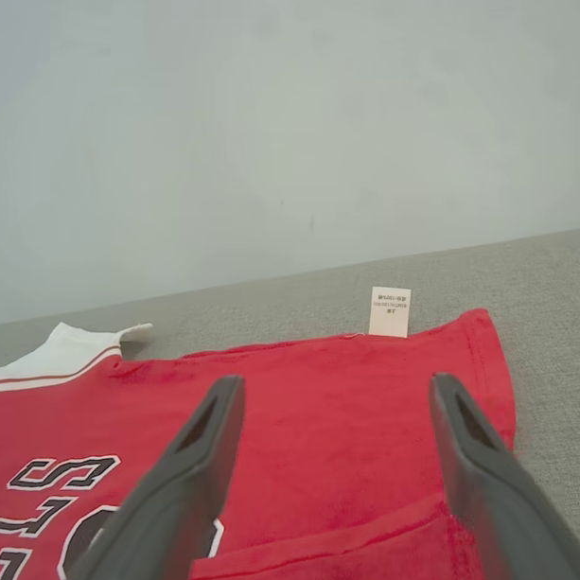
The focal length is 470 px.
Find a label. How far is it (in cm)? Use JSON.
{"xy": [388, 299], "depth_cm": 29.5}
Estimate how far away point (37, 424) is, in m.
0.295
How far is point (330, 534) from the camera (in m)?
0.193
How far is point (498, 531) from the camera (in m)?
0.070
